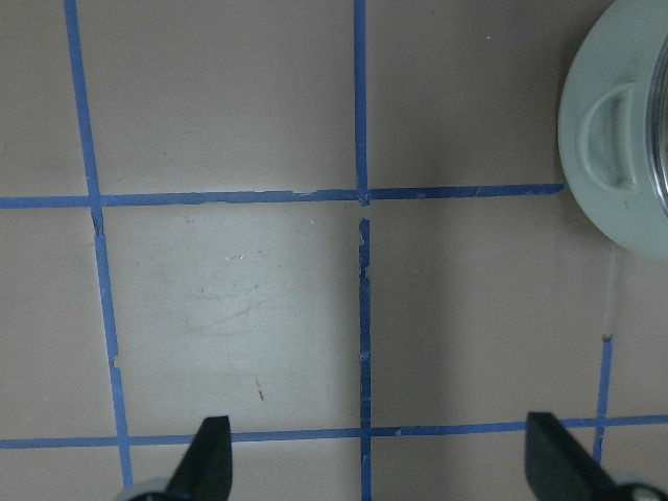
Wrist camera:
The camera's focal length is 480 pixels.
Measure pixel (x=350, y=337) to pixel (x=604, y=94), straight line. I need it in meters.
~0.290m.
I want to know how far pixel (x=87, y=461) is from pixel (x=481, y=395). I need it in meters.
~0.402m.
How much deeper does pixel (x=350, y=337) sit in the image than pixel (x=604, y=94)? I need it in meters.
~0.154m.
How far off is pixel (x=87, y=461) from whoever took this picture? I need it in meters.
~0.485m.
For pixel (x=463, y=38) and pixel (x=481, y=395), whose distance to the camera is larger?
Pixel (x=481, y=395).
Depth reading at pixel (x=43, y=228)? I need it in meters.
~0.435m.
distance camera pixel (x=473, y=176)
I need it in meters.
~0.437m.
How far is it from pixel (x=463, y=38) over to pixel (x=43, y=228)? I need it in meters.
~0.408m.
